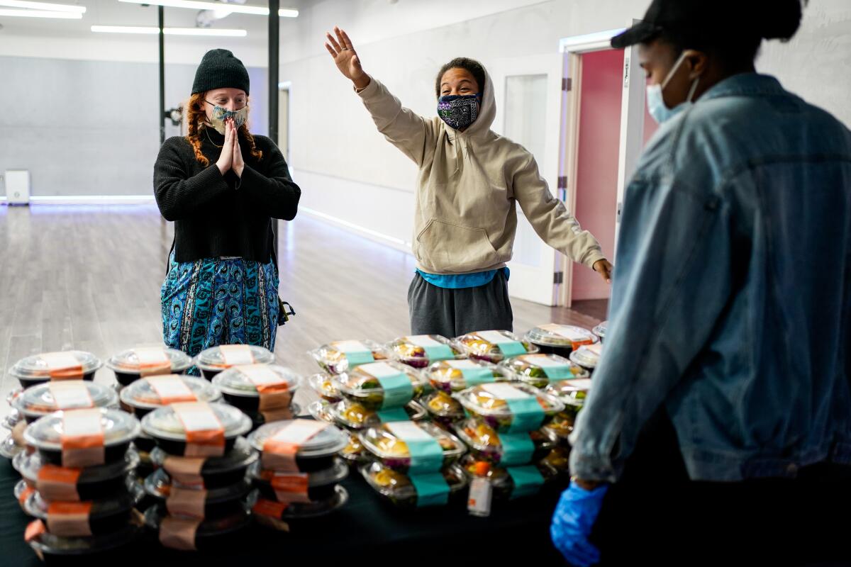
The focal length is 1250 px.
### Is the blue surgical mask seen at 659,100 further away from the camera than the person in tan hoodie seen at 465,198? (Y/N)
N

### Is pixel 784,163 further away from the camera than the woman with black beanie? (Y/N)
N

### Is pixel 253,293 further away from the camera than pixel 496,405? (Y/N)
Y

